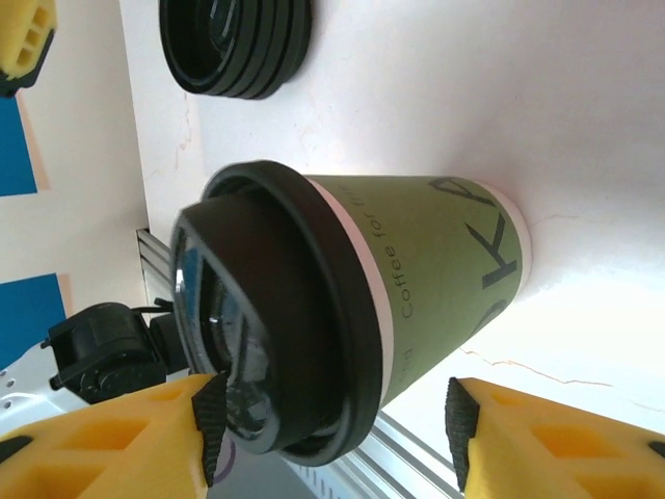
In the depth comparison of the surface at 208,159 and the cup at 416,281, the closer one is the cup at 416,281.
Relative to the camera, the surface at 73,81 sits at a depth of 574 mm.
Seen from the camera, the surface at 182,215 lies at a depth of 103 mm.
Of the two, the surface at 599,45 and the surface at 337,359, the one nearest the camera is the surface at 337,359.
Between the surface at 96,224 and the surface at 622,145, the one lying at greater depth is the surface at 96,224.
